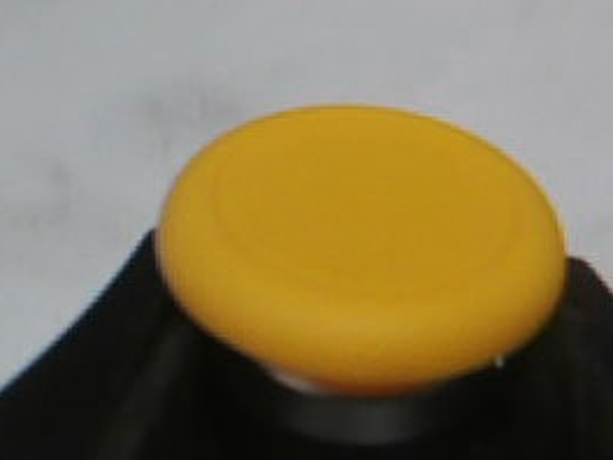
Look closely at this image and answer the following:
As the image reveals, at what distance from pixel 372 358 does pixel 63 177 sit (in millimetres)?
258

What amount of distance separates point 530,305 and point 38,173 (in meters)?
0.260

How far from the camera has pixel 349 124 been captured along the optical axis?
118 millimetres

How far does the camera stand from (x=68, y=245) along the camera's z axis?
0.333 metres

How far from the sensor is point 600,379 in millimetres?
92

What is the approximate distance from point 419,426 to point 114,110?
0.266m

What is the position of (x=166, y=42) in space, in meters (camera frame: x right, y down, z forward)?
(-0.046, -0.060, 0.367)

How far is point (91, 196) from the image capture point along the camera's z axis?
0.340 m

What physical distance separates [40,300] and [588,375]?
24.9 centimetres

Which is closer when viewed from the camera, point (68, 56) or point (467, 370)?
point (467, 370)

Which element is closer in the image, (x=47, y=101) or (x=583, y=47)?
(x=47, y=101)

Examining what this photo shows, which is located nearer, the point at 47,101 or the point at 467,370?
the point at 467,370

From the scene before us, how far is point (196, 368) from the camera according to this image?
104 mm

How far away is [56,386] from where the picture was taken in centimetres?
8.9

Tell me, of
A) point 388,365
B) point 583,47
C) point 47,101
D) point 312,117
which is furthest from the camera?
point 583,47

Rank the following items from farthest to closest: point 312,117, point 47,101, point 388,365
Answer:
point 47,101, point 312,117, point 388,365

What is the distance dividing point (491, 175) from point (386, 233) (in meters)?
0.014

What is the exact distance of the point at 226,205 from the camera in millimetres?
107

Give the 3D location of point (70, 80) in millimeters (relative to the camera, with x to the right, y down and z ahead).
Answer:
(-73, -47, 357)

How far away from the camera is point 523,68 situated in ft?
1.233

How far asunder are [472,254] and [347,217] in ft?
0.040

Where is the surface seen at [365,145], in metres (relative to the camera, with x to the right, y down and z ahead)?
(0.006, -0.009, 0.115)

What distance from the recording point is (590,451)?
92 millimetres
